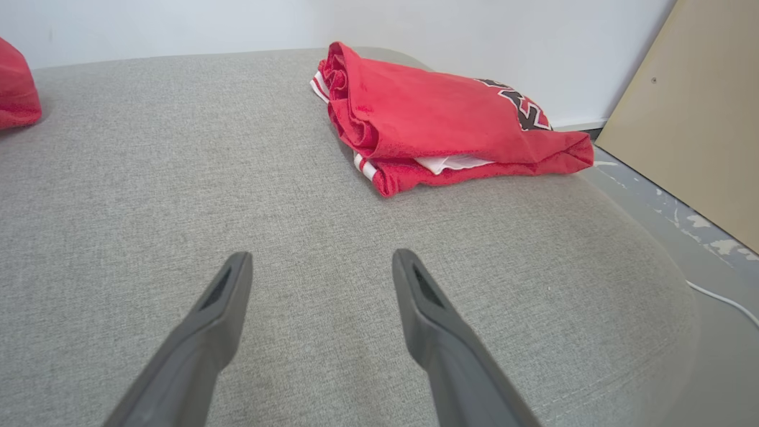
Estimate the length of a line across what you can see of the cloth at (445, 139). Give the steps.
Actual size: about 20.1 cm
Edge pixels: (328, 111), (573, 171)
Size in pixels = sqrt((573 - 328)^2 + (171 - 111)^2) = 252 px
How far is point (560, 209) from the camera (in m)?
0.25
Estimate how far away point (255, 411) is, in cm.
14.7
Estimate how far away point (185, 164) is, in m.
0.23
